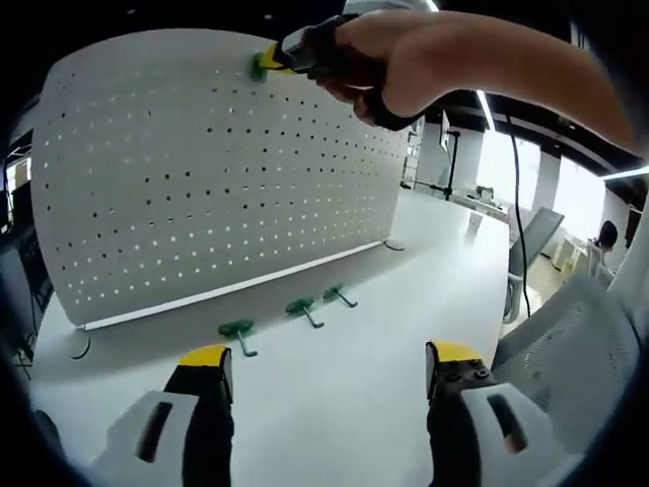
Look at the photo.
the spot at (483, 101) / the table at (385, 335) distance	168.0 inches
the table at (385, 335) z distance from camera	10.3 inches
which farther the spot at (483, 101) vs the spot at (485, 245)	the spot at (483, 101)
